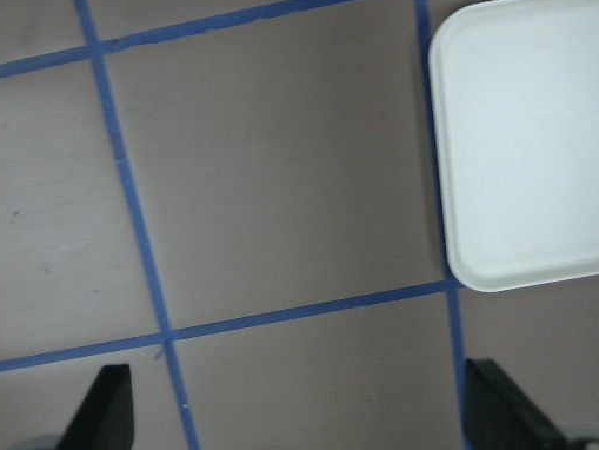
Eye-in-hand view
[INFO] Aim at the white tray at pixel (530, 70) image vertical direction: up
[INFO] the white tray at pixel (530, 70) left-right offset: right: 19.1cm
[INFO] the white tray at pixel (530, 70) distance to camera: 40.4cm
